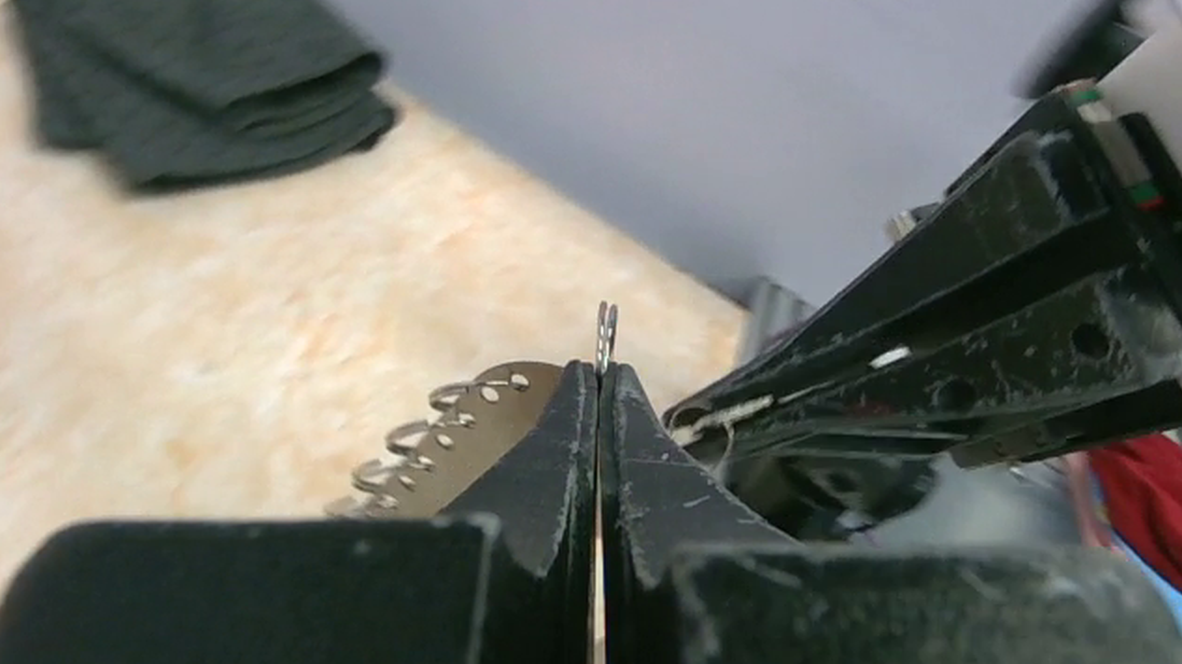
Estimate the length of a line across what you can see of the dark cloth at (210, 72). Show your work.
Real size ≈ 24.6 cm
Edge pixels: (32, 84), (384, 62)
Size in pixels = √((384 − 32)² + (84 − 62)²) = 353 px
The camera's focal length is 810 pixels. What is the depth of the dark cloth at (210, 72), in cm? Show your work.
Depth = focal length × real size ÷ size in pixels = 810 × 24.6 ÷ 353 = 56.4 cm
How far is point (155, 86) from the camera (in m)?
0.56
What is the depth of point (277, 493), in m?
0.42
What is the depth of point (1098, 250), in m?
0.16
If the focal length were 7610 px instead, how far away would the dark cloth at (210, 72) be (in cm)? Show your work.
Depth = focal length × real size ÷ size in pixels = 7610 × 24.6 ÷ 353 = 530.3 cm
